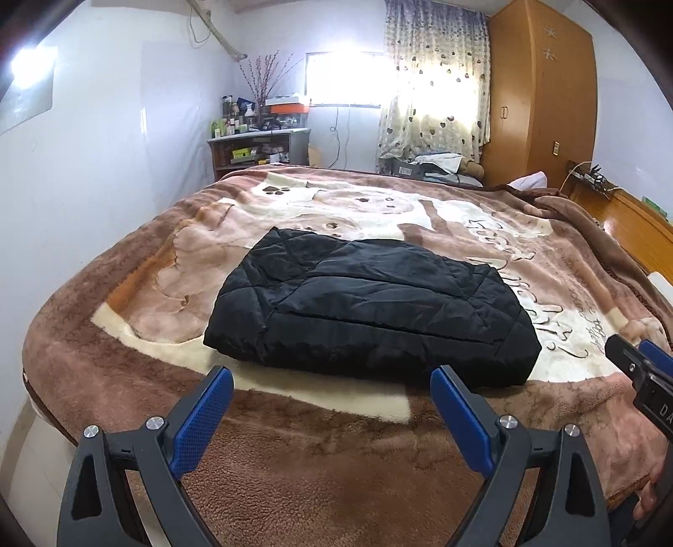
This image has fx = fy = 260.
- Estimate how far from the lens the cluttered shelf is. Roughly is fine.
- Around 71 inches.
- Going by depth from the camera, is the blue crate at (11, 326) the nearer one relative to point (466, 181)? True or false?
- I don't see a blue crate.
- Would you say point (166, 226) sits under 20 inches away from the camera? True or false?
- False.
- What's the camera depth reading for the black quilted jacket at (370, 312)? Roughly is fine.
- Around 13 inches.
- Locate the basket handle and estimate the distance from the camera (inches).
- I can't answer that: there isn't a basket handle in the photo.
